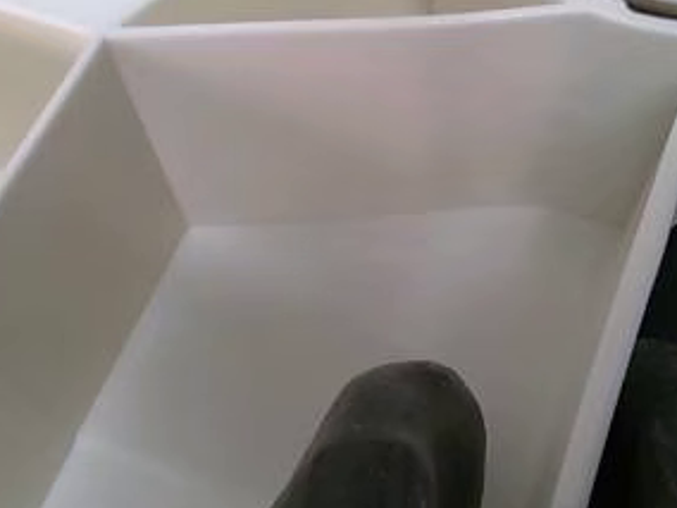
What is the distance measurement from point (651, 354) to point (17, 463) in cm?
7.5

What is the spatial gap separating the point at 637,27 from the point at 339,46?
0.034 m

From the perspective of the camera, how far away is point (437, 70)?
111 mm

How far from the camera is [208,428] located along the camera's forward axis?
133 millimetres

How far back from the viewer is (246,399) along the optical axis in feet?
0.441

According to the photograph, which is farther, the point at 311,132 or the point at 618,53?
the point at 311,132

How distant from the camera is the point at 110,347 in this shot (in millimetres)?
133

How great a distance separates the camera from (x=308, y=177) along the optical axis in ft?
0.436

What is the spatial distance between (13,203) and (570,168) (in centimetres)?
6.6

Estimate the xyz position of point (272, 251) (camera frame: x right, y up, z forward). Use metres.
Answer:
(-0.009, 0.000, 0.142)

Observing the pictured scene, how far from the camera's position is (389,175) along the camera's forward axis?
0.427ft

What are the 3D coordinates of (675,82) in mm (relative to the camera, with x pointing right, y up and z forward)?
(36, 18, 102)

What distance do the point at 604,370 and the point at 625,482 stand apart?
1.3 cm

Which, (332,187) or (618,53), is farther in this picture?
(332,187)

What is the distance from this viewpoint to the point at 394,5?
13.2cm

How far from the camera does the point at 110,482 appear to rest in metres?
0.129

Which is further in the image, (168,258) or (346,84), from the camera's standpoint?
(168,258)

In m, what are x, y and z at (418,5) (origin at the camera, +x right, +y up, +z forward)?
(0.011, 0.034, 0.134)

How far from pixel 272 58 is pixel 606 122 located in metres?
0.039

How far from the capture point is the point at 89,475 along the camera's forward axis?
0.128m
